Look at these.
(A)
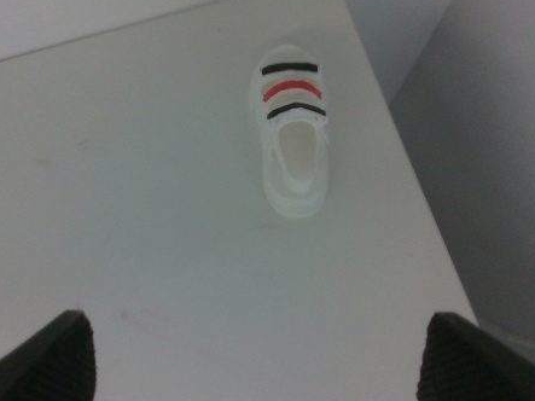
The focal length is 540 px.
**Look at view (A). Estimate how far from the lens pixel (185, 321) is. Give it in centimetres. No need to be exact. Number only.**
37

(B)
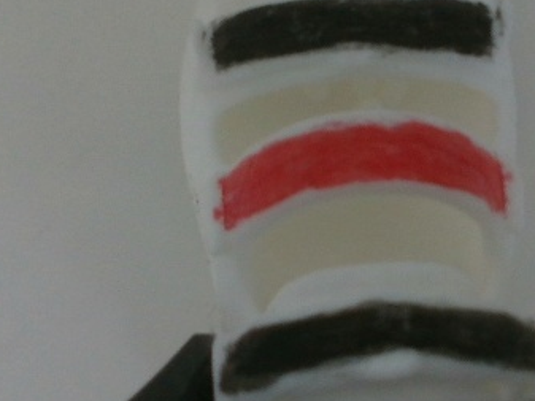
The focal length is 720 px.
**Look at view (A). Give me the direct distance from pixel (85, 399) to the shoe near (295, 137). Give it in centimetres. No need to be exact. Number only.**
32

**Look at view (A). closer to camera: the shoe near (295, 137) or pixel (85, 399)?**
pixel (85, 399)

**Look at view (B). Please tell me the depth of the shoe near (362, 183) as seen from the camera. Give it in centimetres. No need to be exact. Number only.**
9

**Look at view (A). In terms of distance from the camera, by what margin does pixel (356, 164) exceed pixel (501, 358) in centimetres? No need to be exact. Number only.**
32

